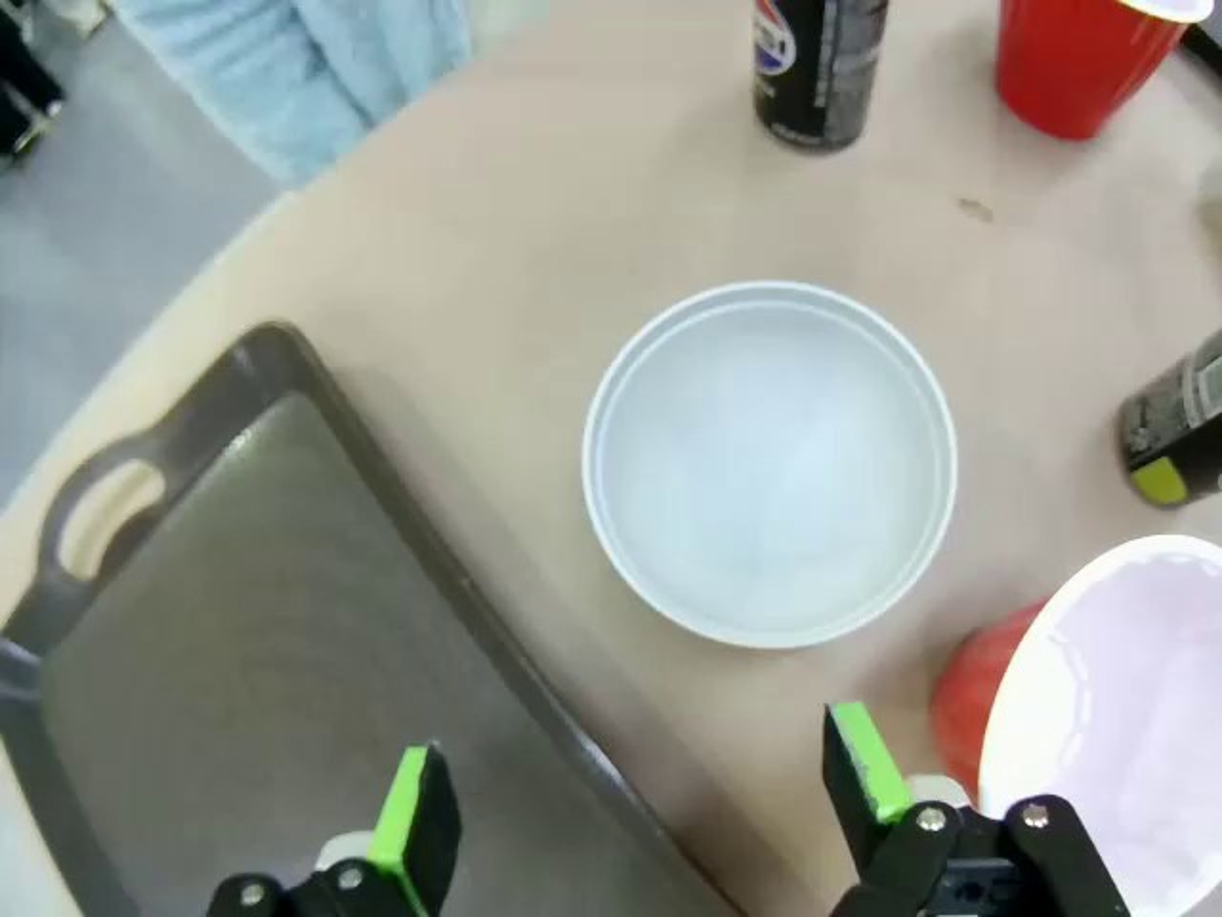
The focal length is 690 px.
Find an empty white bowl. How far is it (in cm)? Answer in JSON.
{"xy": [772, 461], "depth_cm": 24.3}
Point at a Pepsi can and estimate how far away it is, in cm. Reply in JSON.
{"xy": [820, 69], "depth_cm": 22.1}
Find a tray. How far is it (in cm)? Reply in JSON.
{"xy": [231, 667], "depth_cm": 25.7}
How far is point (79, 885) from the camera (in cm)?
23.8
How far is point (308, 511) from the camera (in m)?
0.27
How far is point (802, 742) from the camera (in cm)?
22.1
